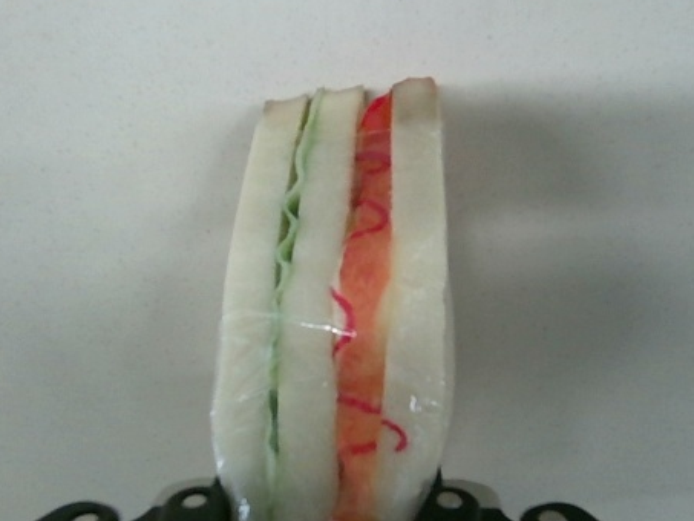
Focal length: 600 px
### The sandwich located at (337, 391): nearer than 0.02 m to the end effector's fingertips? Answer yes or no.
No.

